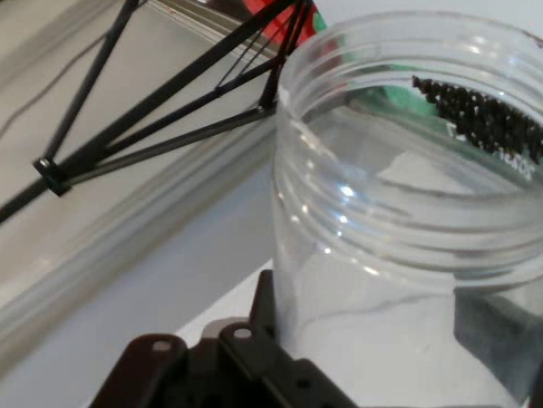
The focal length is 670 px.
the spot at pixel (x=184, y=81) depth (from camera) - 0.89 meters.
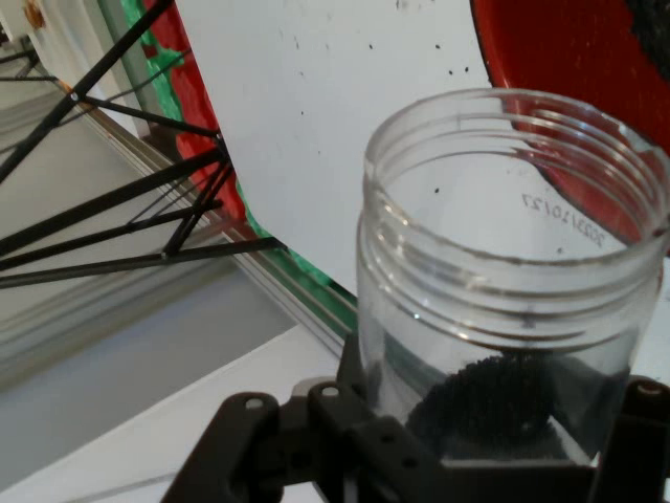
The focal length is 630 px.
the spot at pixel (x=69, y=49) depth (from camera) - 1.60 meters.
